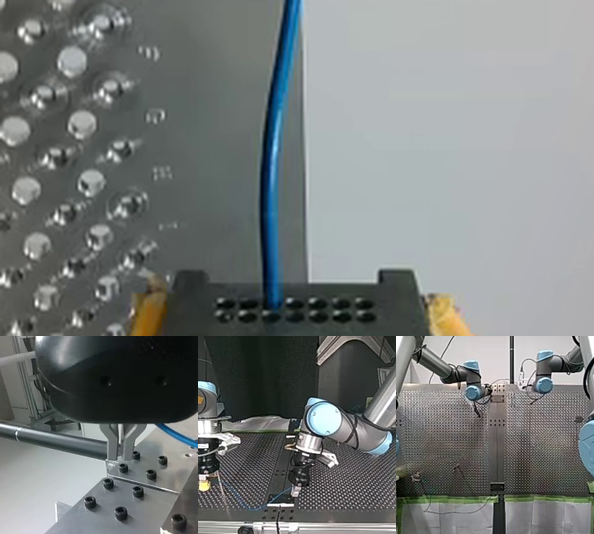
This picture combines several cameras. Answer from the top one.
- nearer the camera, the surface at 522,316 or the surface at 286,239: The surface at 286,239.
- measured depth of the surface at 71,334: 26.2 cm.
- farther from viewpoint the surface at 71,233 vs the surface at 570,276: The surface at 570,276.
- distance from camera to the surface at 26,327: 25.8 cm.
- depth of the surface at 216,196: 25.8 cm.
- direct distance the surface at 26,327–the surface at 570,276: 103.9 cm.
- Euclidean the surface at 216,196–the surface at 522,316: 100.0 cm.
